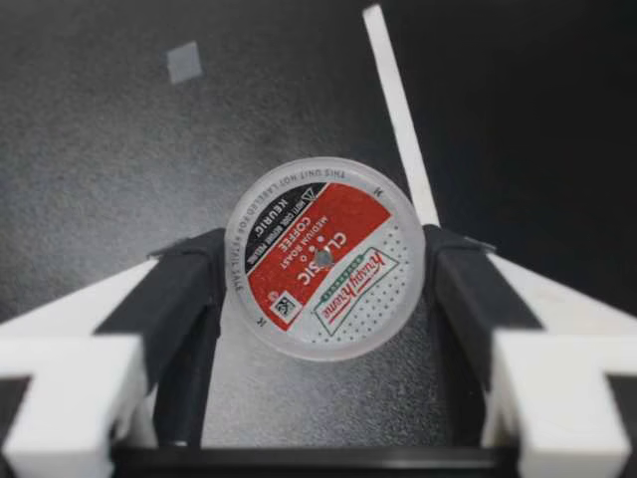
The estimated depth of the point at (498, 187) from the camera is 11.0in.
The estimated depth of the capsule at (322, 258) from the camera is 4.6in.
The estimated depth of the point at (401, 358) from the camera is 10.7in.
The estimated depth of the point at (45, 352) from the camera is 2.7in.
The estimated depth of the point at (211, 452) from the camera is 2.5in.
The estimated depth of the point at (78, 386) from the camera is 2.5in.
